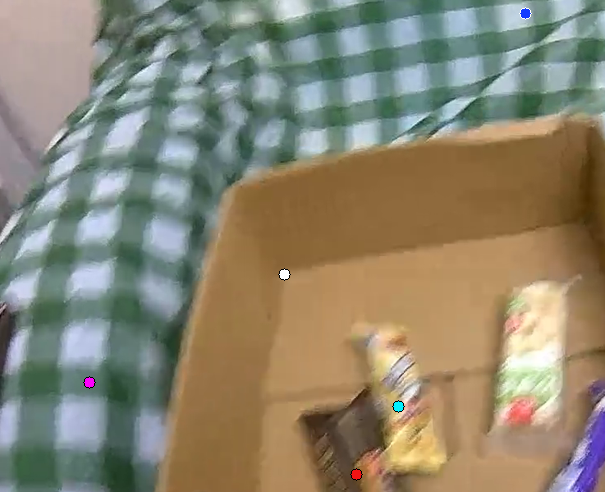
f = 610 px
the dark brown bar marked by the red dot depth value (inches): 13.6
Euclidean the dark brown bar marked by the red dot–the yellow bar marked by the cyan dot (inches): 1.9
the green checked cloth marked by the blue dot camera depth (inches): 23.4
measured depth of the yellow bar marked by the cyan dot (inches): 14.1
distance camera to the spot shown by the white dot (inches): 20.2
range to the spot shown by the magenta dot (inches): 14.2
